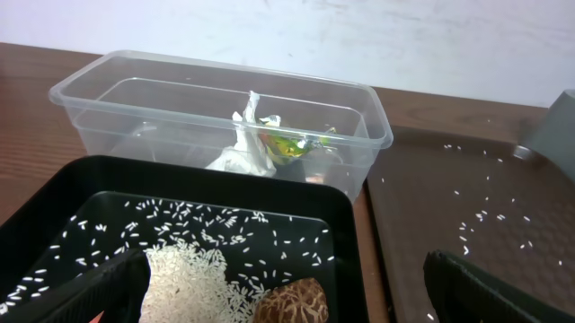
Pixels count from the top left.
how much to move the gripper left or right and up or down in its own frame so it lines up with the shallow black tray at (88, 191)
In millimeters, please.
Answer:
200 millimeters left / 81 millimeters down.
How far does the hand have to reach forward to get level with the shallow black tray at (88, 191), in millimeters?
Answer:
174 millimeters.
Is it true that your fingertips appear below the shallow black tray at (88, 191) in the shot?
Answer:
Yes.
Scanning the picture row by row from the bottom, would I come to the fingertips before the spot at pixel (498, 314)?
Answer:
No.
